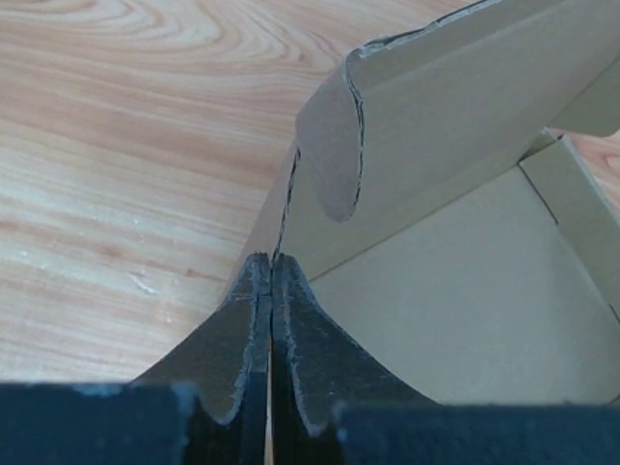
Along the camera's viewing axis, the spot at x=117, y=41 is 31 cm out.
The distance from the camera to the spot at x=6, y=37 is 30 cm.
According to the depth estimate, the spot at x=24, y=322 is 28 cm from the camera.
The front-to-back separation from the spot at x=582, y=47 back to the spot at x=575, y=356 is 12 cm.
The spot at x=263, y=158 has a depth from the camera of 32 cm.
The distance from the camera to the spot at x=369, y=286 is 31 cm.
